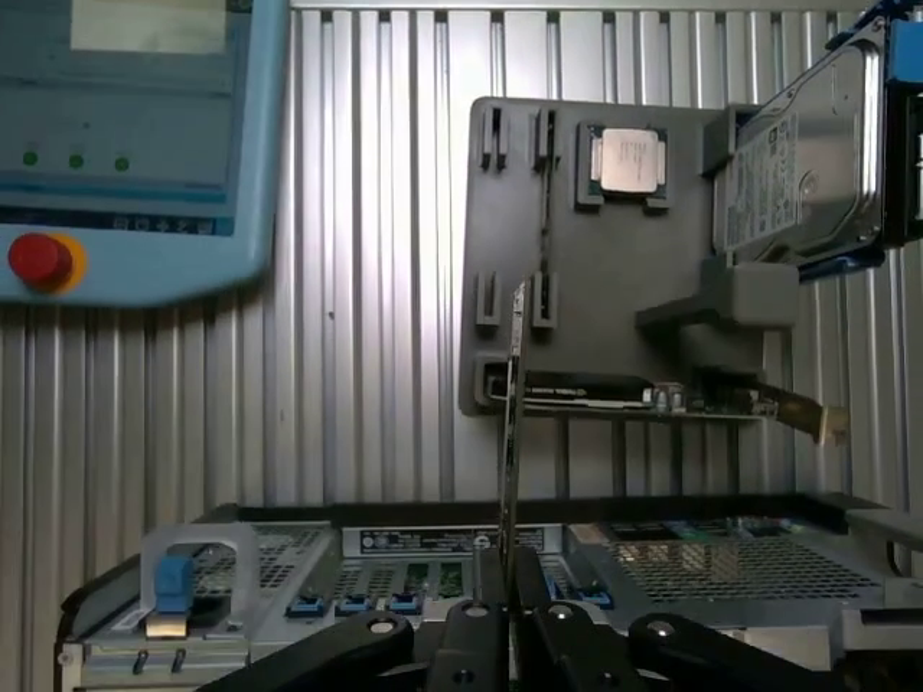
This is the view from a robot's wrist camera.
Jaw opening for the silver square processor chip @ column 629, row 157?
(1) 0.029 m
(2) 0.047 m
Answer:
(2) 0.047 m
